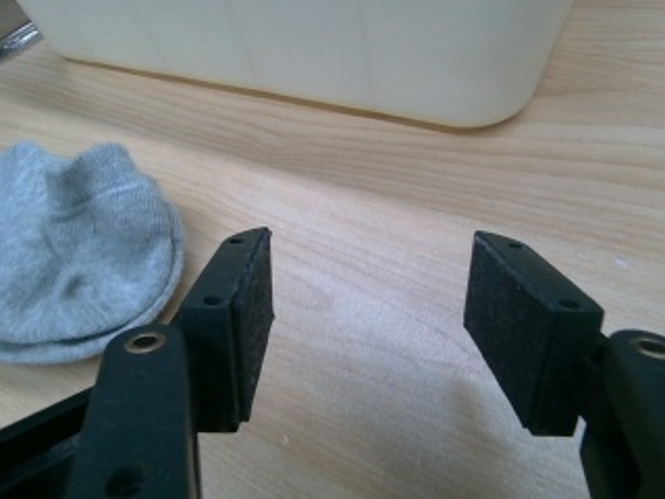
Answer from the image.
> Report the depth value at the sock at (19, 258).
Approximately 15.3 cm.
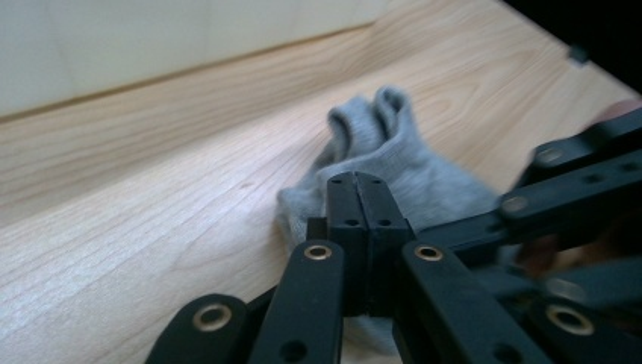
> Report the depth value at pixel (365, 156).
Approximately 11.6 cm.
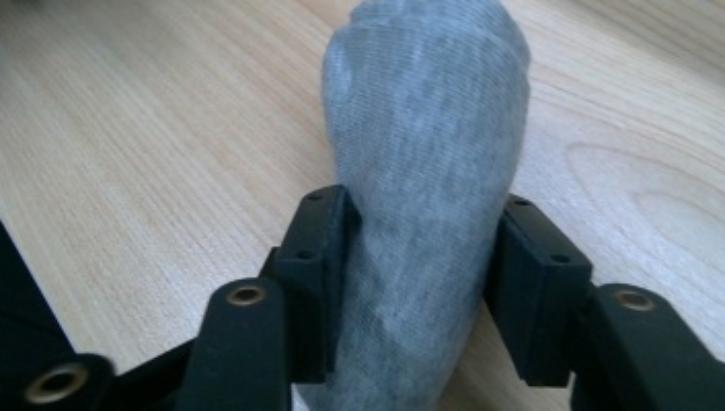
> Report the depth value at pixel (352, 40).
Approximately 8.4 cm.
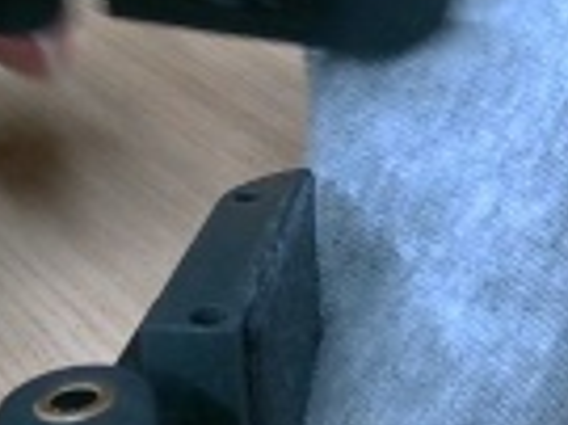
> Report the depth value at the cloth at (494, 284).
Approximately 8.3 cm.
